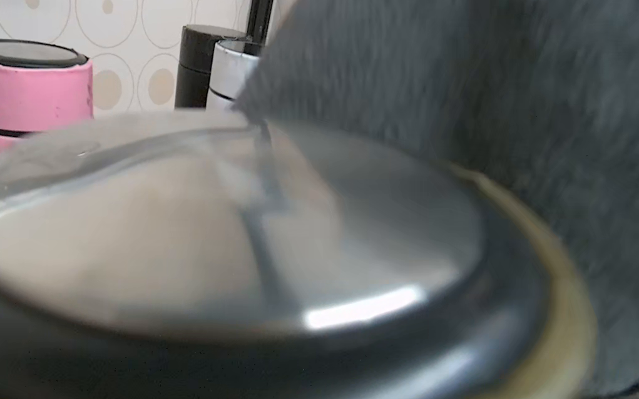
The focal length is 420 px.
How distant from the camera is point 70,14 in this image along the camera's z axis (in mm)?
524

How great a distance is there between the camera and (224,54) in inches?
11.21

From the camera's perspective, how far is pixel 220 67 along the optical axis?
0.950 feet

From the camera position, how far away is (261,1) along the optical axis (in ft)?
2.656

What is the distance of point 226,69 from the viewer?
286 millimetres

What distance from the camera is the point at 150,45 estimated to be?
654mm

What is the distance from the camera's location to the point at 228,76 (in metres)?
0.287

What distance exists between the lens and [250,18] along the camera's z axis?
821 mm
